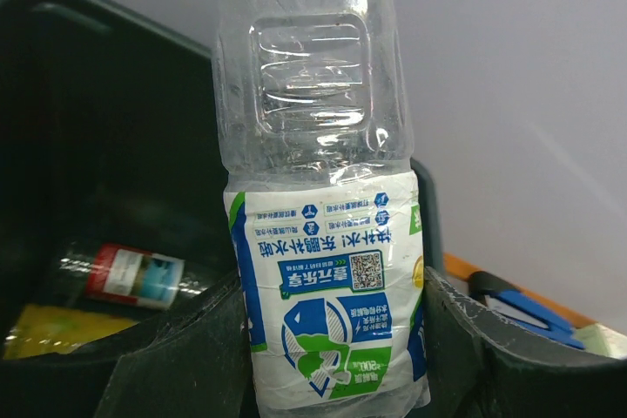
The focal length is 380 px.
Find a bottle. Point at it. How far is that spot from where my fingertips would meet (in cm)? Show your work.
Where the fingertips would meet: at (339, 273), depth: about 14.8 cm
Bottle: at (323, 208), depth: about 10.8 cm
Forward = object depth - fingertip depth = 10.8 - 14.8 = -4.0 cm
Right of the fingertips: about -0.3 cm
Down from the fingertips: about -2.5 cm
Straight-line distance = sqrt(forward^2 + right^2 + down^2) = sqrt((-4.0)^2 + (-0.3)^2 + (-2.5)^2) = 4.7 cm
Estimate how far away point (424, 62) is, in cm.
30.6
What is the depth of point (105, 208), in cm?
37.1
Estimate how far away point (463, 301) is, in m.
0.10
